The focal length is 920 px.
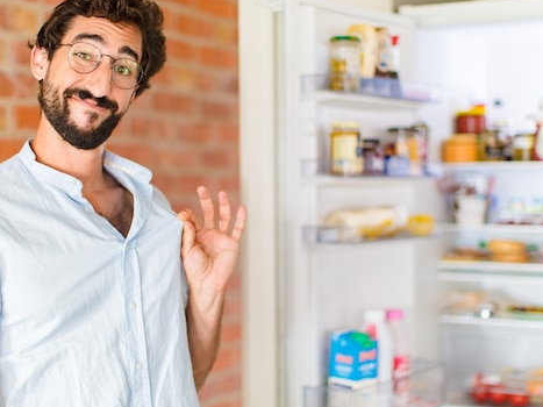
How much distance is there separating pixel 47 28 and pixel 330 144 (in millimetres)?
993

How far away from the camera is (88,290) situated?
155 centimetres

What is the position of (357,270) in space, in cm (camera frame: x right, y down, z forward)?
(24, 19, 262)

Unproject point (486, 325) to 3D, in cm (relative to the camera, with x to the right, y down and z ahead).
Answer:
(69, 39, 296)

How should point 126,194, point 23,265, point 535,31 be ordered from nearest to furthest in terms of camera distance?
point 23,265, point 126,194, point 535,31

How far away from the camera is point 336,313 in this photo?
2.53 meters

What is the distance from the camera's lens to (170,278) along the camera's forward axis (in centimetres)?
170

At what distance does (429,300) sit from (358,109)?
2.34 ft

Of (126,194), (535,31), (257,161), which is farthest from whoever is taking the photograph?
(535,31)

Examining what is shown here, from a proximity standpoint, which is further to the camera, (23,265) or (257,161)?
(257,161)

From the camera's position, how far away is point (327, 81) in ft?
7.85

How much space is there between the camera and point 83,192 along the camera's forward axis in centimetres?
166

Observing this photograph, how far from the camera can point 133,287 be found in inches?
63.9

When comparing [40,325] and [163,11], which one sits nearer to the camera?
[40,325]

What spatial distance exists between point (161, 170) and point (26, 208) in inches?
22.2

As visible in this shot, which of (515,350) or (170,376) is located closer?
(170,376)

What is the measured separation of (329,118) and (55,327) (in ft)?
3.96

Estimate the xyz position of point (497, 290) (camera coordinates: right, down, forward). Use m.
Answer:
(0.74, 0.29, 3.06)

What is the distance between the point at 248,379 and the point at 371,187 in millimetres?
694

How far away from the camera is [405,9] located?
282cm

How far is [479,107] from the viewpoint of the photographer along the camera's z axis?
9.98 feet

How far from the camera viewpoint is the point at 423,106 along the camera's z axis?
2848 millimetres

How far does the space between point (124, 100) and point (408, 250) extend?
136cm
